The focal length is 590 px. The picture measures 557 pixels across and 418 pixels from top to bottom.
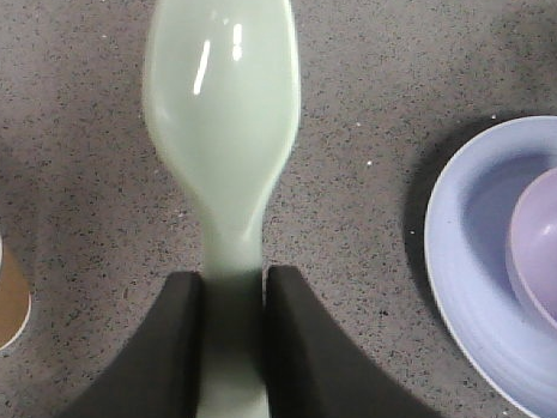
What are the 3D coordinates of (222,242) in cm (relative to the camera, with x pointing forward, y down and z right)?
(11.7, 0.7, -1.1)

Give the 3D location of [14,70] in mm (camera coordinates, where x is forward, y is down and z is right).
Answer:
(442, -108, -205)

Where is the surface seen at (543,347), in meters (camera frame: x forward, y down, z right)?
(0.418, 0.091, 0.173)

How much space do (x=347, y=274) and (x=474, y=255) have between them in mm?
90

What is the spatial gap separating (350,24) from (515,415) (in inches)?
12.37

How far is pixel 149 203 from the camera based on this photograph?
42.2cm

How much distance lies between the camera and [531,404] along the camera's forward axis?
1.290 feet

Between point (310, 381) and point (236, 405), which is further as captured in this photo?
point (236, 405)

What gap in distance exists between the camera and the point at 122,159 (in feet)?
1.412

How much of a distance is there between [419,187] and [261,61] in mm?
350

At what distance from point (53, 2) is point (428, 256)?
35.3 cm

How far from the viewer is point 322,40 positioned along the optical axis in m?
0.489

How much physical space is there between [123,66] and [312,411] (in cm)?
42.5

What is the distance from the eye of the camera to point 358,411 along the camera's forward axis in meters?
0.073

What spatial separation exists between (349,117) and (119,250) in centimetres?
20.3

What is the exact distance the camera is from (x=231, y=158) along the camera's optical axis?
118mm

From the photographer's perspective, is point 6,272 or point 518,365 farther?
point 518,365

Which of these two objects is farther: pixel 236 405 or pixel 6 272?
pixel 6 272

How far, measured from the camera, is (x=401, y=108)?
0.476m

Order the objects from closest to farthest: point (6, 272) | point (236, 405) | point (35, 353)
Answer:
point (236, 405), point (6, 272), point (35, 353)

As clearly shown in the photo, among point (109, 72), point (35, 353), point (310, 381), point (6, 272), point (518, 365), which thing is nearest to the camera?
point (310, 381)

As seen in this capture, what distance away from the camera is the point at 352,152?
456 mm

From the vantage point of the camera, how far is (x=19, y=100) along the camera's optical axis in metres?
0.435
